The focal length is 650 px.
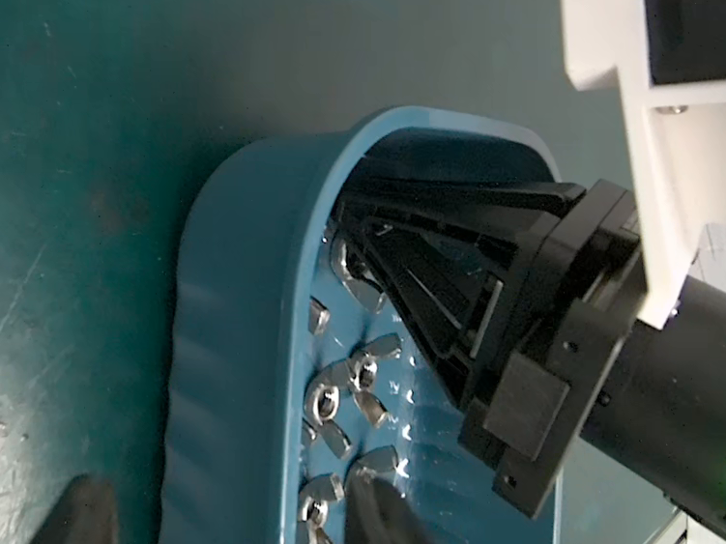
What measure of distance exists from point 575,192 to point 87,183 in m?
0.148

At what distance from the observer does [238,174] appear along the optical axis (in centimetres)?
18.2

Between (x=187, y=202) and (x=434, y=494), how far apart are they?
177 millimetres

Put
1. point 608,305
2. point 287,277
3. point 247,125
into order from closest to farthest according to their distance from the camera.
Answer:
point 287,277, point 608,305, point 247,125

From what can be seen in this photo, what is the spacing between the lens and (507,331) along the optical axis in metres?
0.202

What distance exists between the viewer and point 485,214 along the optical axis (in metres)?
0.212

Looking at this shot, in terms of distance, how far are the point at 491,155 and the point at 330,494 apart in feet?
0.437

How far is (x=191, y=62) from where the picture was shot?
191mm

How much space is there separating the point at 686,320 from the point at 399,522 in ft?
0.469

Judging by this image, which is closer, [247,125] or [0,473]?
[0,473]

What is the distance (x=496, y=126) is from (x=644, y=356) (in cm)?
7.4

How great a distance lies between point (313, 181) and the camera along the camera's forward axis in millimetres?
160

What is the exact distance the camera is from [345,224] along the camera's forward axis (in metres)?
0.234

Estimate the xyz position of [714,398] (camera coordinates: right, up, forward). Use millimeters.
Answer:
(89, -28, 199)

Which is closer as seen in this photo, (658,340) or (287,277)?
(287,277)

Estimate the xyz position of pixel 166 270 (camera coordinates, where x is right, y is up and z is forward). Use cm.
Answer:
(-6.1, 0.1, 19.5)

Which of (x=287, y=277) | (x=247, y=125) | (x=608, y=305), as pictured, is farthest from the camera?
(x=247, y=125)

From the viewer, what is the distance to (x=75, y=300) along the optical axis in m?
0.172

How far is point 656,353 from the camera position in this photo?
7.95 inches

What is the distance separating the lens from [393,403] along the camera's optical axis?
0.985ft

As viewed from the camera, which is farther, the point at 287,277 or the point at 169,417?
the point at 169,417

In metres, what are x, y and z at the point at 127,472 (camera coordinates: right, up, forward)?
(-0.071, -0.055, 0.195)

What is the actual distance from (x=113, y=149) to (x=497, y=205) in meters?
0.119
